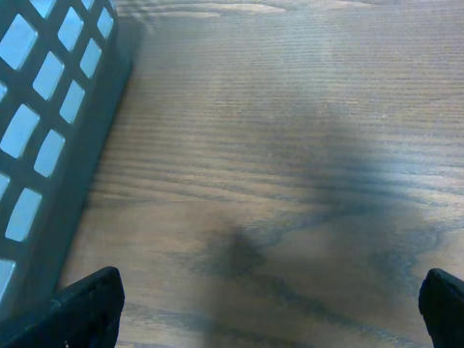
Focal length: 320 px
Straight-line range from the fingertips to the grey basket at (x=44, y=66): 163 mm.
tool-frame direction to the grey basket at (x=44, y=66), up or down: Up.
